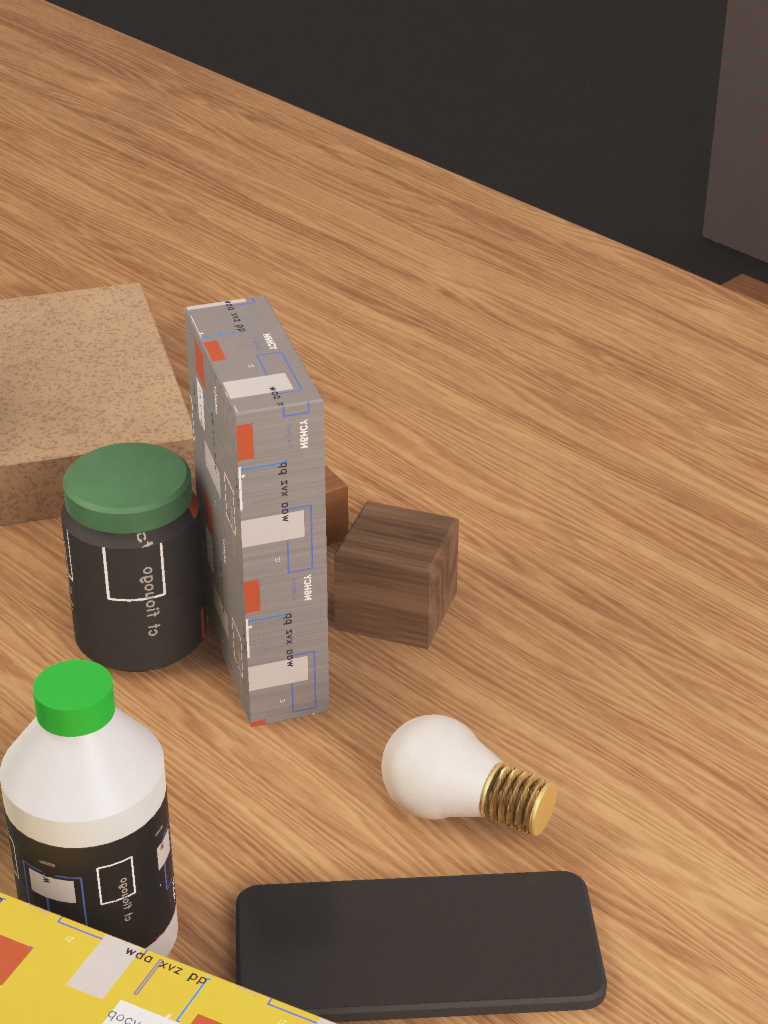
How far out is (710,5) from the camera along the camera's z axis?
12.214 feet

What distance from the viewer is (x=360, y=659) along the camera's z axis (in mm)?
939

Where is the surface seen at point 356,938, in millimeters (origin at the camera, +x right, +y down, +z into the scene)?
(-11, 175, 776)

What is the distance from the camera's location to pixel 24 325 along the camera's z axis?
1.14 meters

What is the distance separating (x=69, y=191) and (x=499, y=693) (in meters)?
0.64

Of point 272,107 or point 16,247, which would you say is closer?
point 16,247

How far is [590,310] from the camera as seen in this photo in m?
1.24

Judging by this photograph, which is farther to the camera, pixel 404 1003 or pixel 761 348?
pixel 761 348

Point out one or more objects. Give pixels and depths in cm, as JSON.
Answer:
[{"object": "jar", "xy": [133, 556], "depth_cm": 88.3}, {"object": "bottle", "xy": [91, 811], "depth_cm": 71.2}]

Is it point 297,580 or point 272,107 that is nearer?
point 297,580

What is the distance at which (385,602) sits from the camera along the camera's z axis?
936 millimetres

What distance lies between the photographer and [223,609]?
914mm

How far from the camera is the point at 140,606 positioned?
0.90 meters

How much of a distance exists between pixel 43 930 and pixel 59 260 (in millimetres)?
673

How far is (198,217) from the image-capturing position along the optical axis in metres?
1.35

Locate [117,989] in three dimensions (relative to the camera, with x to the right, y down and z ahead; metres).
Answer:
(-0.098, 0.175, 0.691)

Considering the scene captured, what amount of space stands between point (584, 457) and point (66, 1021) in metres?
0.52

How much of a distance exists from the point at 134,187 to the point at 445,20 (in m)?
2.39
